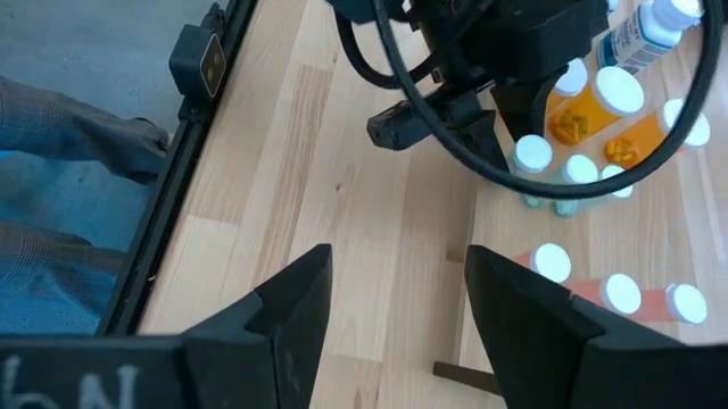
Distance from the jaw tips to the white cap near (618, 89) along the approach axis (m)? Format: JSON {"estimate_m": 0.224}
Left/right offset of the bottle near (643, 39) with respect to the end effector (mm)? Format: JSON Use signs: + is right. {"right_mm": 266}
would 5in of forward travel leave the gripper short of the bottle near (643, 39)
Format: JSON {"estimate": true}
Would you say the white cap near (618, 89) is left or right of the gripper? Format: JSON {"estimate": "right"}
